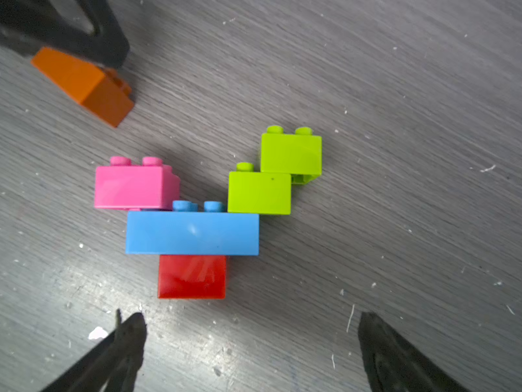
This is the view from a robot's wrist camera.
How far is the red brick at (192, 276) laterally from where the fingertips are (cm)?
3.4 cm to the left to line up with the red brick at (192, 276).
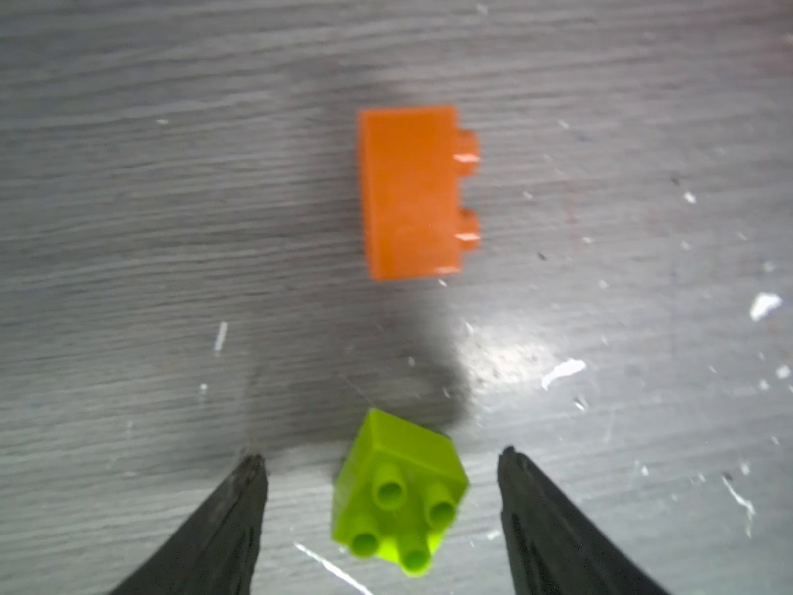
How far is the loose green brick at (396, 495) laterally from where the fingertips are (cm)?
0.4 cm to the right to line up with the loose green brick at (396, 495).
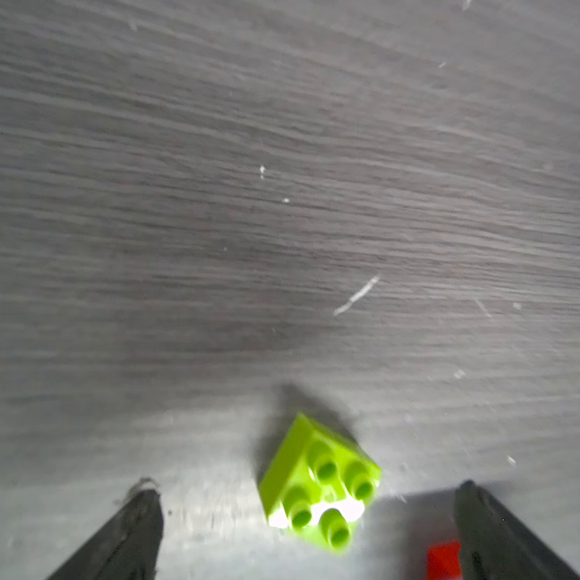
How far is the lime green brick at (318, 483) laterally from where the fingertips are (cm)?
0.4 cm to the right to line up with the lime green brick at (318, 483).
